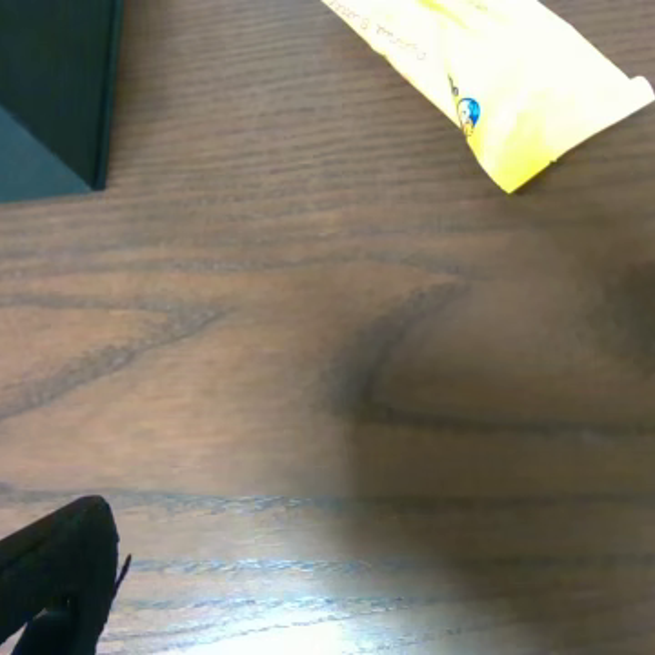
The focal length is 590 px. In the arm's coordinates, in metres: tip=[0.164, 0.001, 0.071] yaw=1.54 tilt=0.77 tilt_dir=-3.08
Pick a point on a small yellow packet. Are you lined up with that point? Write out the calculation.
Small yellow packet: pixel (519, 80)
Going straight down, the gripper lands at: (419, 537)
Error right in the picture ≈ 0.033 m
Error up in the picture ≈ 0.137 m
Picture right, in the arm's axes = (cos(yaw), sin(yaw)) = (cos(1.54), sin(1.54)) = (0.031, 1.000)
Picture up, in the arm's axes = (-sin(yaw), cos(yaw)) = (-1.000, 0.031)
Move = error right × picture right + error up × picture up = 0.033 × (0.031, 1.000) + 0.137 × (-1.000, 0.031) = (-0.136, 0.037) m
New position = tip + move = (0.164, 0.001) + (-0.136, 0.037) = (0.028, 0.038) m
Distance to move = √((-0.136)² + 0.037²) = 0.141 m
Lined up (within 0.02 m)? 0.141 ≥ 0.02, so no
